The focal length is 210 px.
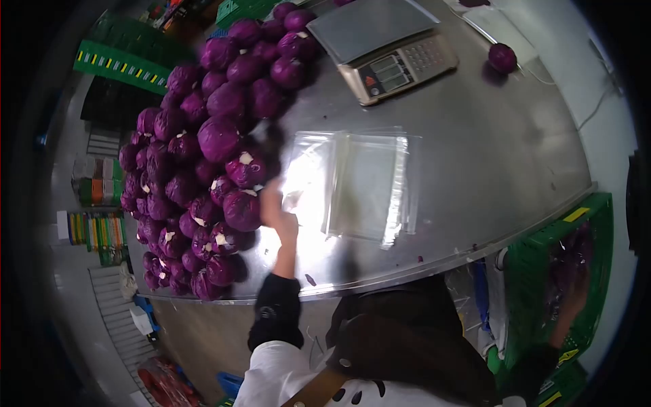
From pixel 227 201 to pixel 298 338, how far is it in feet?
1.338

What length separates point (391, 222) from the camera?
501 mm

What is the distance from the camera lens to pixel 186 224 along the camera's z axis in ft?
2.240

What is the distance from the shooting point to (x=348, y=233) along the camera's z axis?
0.535 metres

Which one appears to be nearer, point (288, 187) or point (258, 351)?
point (258, 351)

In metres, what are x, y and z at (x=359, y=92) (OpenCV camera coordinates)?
(0.090, -0.303, 0.504)

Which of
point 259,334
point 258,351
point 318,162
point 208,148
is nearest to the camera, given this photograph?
point 258,351

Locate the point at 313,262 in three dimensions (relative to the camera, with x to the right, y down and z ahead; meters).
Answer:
(-0.035, 0.170, 0.586)

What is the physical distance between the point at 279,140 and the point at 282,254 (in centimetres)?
44.6

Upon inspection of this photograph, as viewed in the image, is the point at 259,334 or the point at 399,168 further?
the point at 399,168

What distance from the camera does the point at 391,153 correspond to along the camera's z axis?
0.503 metres

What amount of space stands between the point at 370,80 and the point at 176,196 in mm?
714

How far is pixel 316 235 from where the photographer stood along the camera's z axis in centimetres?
57.8

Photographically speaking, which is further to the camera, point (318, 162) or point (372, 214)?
point (318, 162)

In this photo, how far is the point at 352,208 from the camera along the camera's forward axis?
520mm

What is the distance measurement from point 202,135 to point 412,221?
1.937 feet

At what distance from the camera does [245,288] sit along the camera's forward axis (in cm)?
70.1

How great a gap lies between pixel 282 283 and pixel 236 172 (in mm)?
343

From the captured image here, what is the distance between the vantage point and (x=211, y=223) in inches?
26.52

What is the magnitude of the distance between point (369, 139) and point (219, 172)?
1.661 ft

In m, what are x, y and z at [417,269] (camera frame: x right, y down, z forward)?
(0.236, 0.171, 0.483)

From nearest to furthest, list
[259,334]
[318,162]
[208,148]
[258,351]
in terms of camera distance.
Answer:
1. [258,351]
2. [259,334]
3. [208,148]
4. [318,162]

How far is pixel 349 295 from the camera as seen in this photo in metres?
0.507
